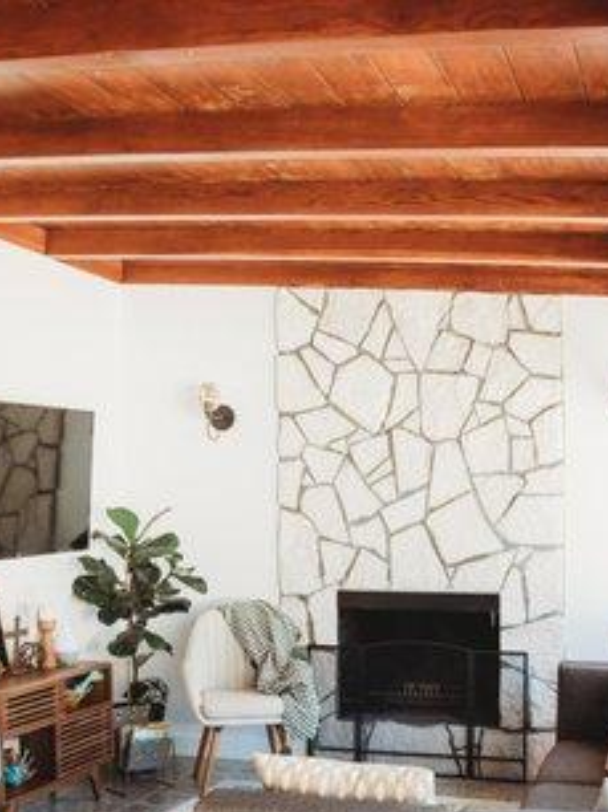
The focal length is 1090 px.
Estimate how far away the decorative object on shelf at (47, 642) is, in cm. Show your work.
Edges: (44, 607), (48, 670)
Actual span ≈ 29.9 cm
Apparent span = sqrt((48 - 44)^2 + (670 - 607)^2) = 63 px
Depth = focal length * actual span / apparent span = 1090 * 29.9 / 63 = 517.3 cm
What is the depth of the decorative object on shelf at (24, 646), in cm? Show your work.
Edges: (22, 614), (23, 672)
Actual span ≈ 28.3 cm
Apparent span = sqrt((23 - 22)^2 + (672 - 614)^2) = 58 px
Depth = focal length * actual span / apparent span = 1090 * 28.3 / 58 = 531.8 cm
